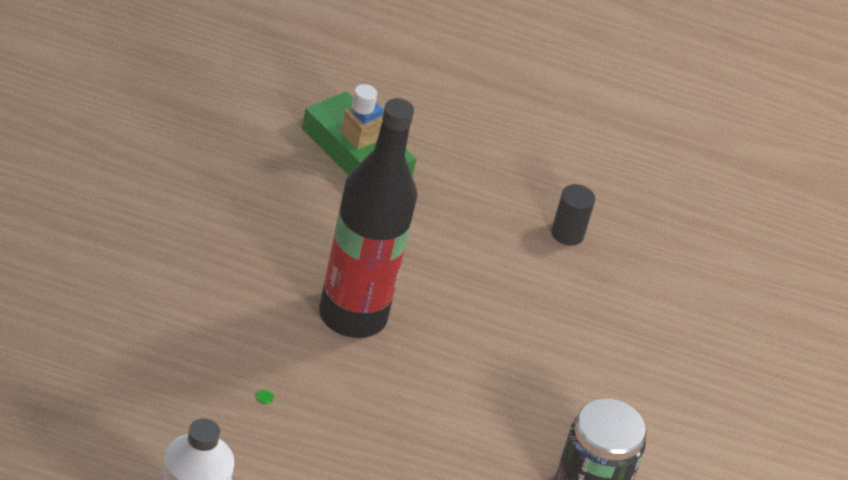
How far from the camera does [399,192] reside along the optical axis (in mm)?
2763

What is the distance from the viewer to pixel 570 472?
9.011 ft

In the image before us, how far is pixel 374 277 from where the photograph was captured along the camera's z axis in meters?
2.832

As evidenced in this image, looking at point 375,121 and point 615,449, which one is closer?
point 615,449

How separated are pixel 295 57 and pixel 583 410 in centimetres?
68.1

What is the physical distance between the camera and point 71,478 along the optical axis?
2.696 meters

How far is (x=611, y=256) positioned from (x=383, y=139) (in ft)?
1.403

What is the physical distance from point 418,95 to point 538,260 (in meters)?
0.285

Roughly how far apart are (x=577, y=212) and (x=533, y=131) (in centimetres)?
19.4

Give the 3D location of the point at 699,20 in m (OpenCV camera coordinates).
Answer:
(0.344, -0.274, 3.379)

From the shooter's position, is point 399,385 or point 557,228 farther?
point 557,228

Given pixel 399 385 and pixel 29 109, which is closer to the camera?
pixel 399 385

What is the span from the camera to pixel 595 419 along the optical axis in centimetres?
272.8

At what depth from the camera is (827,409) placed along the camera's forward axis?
9.655 feet

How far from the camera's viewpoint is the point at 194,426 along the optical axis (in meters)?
2.584

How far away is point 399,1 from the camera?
3.305 meters

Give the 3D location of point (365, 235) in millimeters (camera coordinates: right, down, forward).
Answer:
(-60, -5, 2789)
